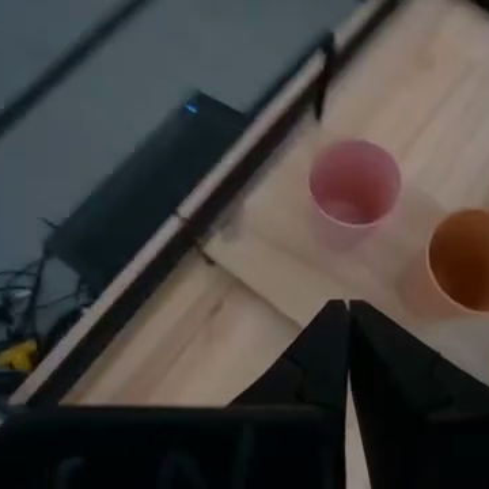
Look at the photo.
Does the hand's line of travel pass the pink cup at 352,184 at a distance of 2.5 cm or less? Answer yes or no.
No
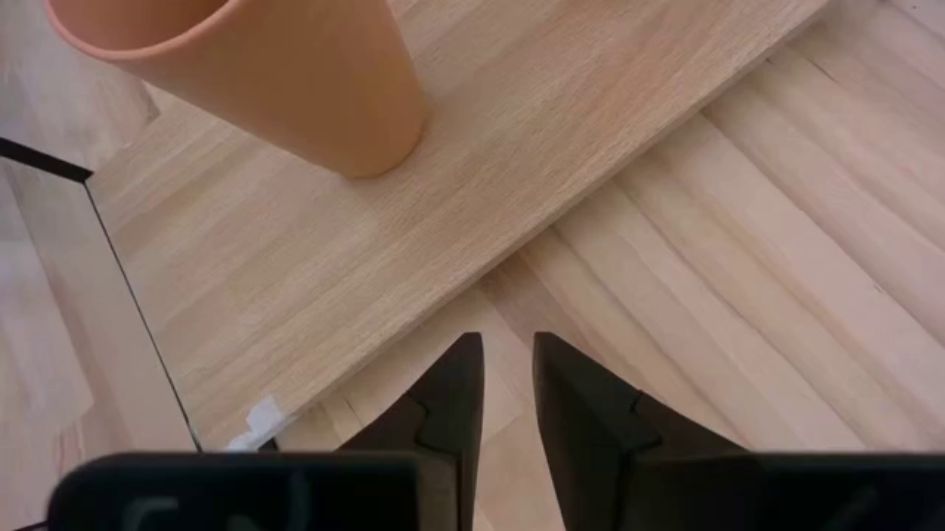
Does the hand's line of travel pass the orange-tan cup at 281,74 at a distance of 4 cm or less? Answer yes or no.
No
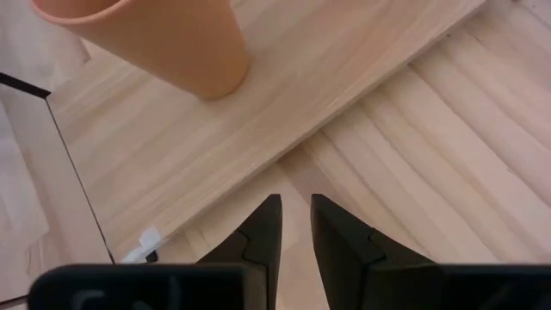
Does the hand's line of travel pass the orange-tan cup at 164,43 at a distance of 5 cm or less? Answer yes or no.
No
